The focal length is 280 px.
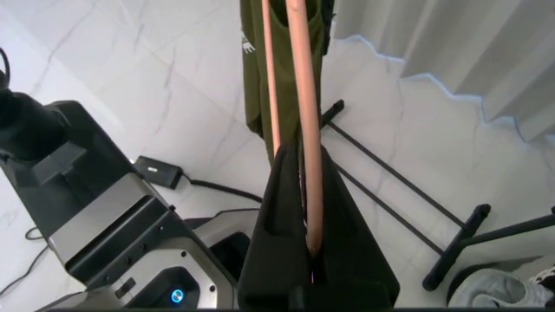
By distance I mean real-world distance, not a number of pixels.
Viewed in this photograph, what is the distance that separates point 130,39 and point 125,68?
20.9 cm

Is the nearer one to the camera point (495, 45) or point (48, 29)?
point (495, 45)

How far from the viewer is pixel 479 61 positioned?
110.7 centimetres

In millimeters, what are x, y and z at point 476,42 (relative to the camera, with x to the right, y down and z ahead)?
(796, -449, 1078)

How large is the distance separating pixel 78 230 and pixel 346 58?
4.480 ft

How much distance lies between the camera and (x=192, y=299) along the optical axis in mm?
371

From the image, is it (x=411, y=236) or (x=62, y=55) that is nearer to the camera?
(x=411, y=236)

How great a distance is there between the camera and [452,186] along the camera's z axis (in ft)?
3.710

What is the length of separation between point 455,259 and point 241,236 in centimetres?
78.4

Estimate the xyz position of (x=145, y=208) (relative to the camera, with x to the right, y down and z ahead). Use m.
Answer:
(-0.186, 0.075, 0.400)

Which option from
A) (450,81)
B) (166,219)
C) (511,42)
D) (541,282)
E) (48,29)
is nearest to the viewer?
(166,219)

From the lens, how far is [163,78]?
142.6cm

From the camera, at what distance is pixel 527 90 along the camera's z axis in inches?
40.97

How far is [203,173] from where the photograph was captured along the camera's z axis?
1.198m

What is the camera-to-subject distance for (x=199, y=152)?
1.241 meters

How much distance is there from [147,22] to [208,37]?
399mm

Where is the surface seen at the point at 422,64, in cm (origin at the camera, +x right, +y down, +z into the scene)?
(70.1, -43.6, 130.2)

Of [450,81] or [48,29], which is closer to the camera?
[450,81]

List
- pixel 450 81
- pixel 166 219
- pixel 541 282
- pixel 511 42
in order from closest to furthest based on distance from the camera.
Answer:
pixel 166 219, pixel 541 282, pixel 511 42, pixel 450 81

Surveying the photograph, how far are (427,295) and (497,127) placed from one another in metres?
0.798

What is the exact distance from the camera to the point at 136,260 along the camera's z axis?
385 mm

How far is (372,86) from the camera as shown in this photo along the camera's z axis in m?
1.351

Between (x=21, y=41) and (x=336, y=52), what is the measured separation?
71.57 inches
